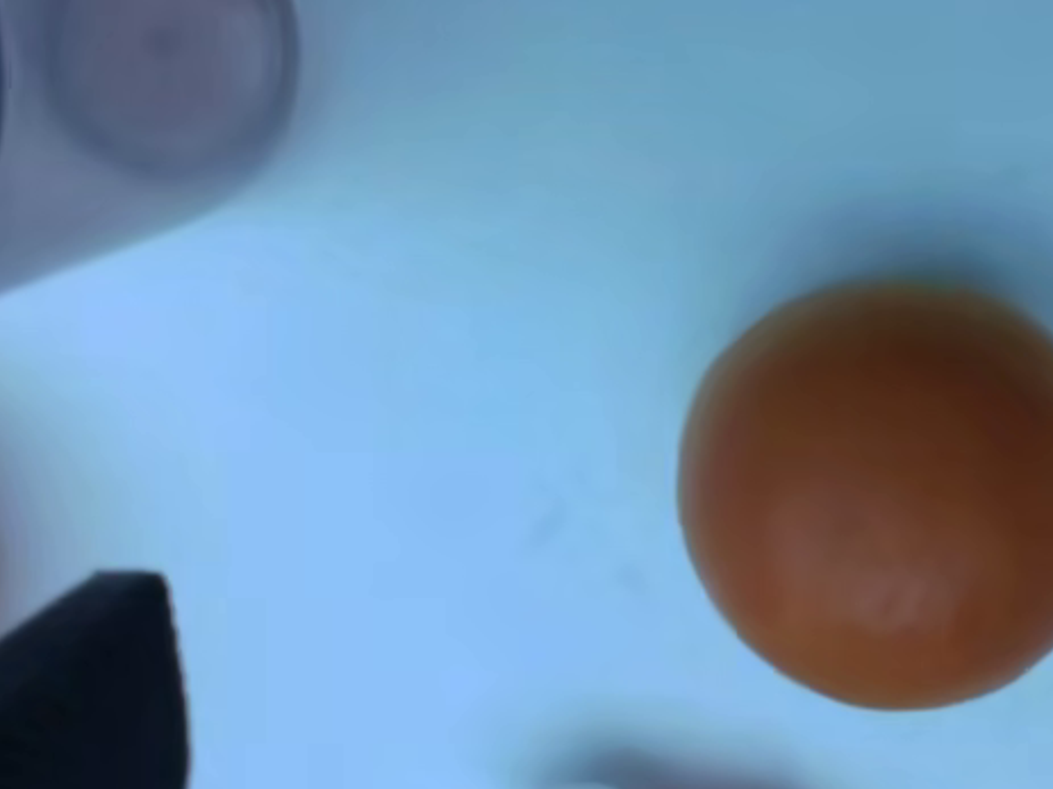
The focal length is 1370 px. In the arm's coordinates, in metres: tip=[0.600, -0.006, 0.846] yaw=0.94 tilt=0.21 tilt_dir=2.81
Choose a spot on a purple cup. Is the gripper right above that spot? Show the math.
Purple cup: at (96, 44)
Spot straight below the gripper: (725, 381)
Gap right in the image ≈ -0.071 m
Gap up in the image ≈ 0.050 m
Image right, in the arm's axes = (cos(yaw), sin(yaw)) = (cos(0.94), sin(0.94)) = (0.590, 0.808)
Image up, in the arm's axes = (-sin(yaw), cos(yaw)) = (-0.808, 0.590)
Move = gap right * image right + gap up * image up = -0.071 * (0.590, 0.808) + 0.050 * (-0.808, 0.590) = (-0.082, -0.028) m
Goal = tip + move = (0.600, -0.006) + (-0.082, -0.028) = (0.518, -0.034) m
Distance to move = sqrt((-0.082)^2 + (-0.028)^2) = 0.087 m
Lined up (within 0.02 m)? 0.087 >= 0.02, so no
